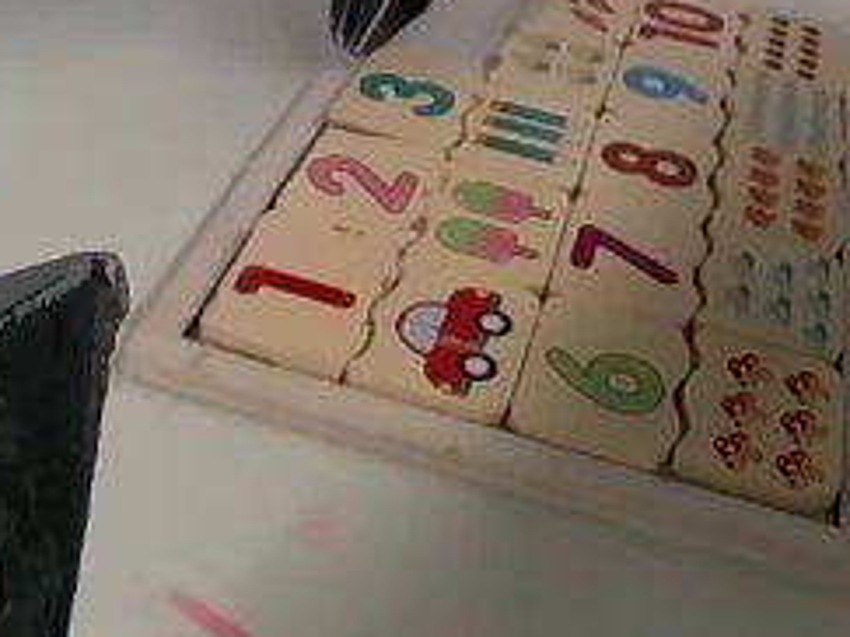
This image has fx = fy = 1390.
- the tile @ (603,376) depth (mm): 255
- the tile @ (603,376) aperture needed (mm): 28
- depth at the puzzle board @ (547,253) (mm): 284
